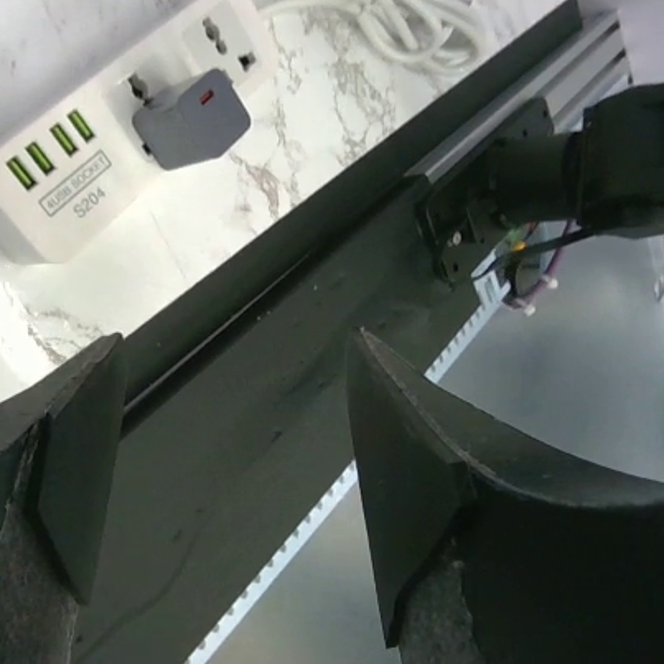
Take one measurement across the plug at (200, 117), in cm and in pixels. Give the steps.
Physical size ≈ 4.4 cm
Opposite edges: (145, 147), (240, 97)
Size in pixels = √((240 - 145)² + (147 - 97)²) = 107 px
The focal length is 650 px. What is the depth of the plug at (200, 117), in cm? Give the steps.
Depth = focal length · physical size / size in pixels = 650 · 4.4 / 107 = 26.7 cm
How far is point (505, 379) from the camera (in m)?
0.504
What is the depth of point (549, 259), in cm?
54.2
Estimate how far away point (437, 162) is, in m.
0.450
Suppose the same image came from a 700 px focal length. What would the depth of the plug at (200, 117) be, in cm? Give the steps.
Depth = focal length · physical size / size in pixels = 700 · 4.4 / 107 = 28.8 cm
